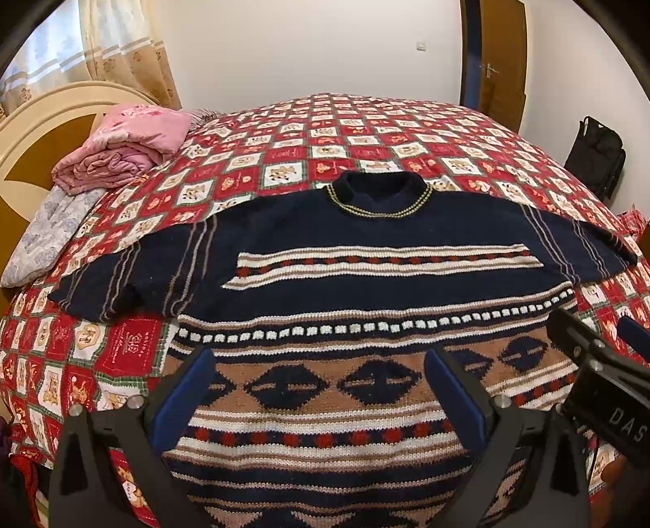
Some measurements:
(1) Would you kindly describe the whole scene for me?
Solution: A dark navy and brown striped sweater is spread out on a bed with a red, white and green patterned cover. Pink folded bedding and a pale pillow lie near the headboard on the left, with a curtained window behind. Black gripper parts with blue pads reach in from the bottom, and a wooden door and a black bag are in the background.
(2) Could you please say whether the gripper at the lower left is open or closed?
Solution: The gripper at the lower left is open.
(3) Check whether the distance from the camera to the quilt at (308, 132) exceeds 300 mm.
Solution: yes
(4) distance from camera to the surface at (292, 72)? Measure in millimetres. Just the number.
Solution: 1529
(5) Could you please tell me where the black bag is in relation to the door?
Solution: To the right of the door, by the wall
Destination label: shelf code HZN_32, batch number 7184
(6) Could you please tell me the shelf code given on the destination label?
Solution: The shelf code is HZN_32.
